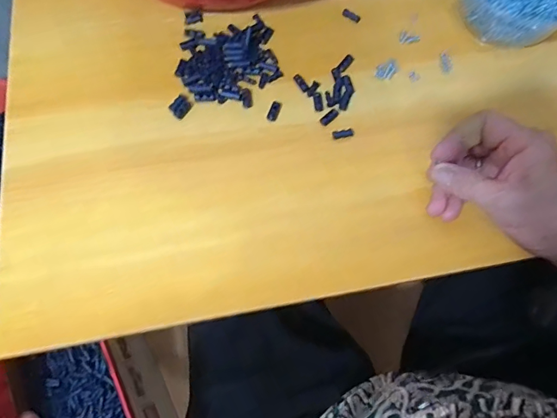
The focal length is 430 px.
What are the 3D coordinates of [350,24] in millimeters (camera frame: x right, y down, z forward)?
(73, -189, 432)

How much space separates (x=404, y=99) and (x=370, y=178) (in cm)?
8.9

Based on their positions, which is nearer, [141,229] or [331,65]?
[141,229]

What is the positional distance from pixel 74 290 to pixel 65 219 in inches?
2.22

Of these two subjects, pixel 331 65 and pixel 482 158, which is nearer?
pixel 482 158

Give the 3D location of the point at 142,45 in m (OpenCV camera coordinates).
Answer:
(-0.134, -0.162, 0.431)

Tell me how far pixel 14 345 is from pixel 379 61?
1.300 ft

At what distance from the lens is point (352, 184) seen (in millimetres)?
378

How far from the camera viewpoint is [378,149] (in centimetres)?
38.7

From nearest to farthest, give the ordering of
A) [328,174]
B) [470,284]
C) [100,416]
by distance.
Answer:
[328,174] < [470,284] < [100,416]

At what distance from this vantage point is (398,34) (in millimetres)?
429

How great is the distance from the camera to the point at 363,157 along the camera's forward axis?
38.6 cm

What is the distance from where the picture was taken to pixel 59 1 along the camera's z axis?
0.45 m

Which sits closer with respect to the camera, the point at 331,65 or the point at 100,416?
the point at 331,65

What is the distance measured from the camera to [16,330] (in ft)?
1.14

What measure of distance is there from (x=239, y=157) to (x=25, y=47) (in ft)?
0.79

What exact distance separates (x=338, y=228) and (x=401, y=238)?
0.177ft

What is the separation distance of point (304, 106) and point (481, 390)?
281 millimetres

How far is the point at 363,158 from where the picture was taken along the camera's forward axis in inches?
15.17

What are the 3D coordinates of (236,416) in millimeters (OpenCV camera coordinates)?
(-35, 175, 374)

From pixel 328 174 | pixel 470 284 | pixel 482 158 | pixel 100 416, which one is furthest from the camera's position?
pixel 100 416

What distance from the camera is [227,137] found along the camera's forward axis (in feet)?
1.29

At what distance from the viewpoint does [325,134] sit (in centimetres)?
39.2
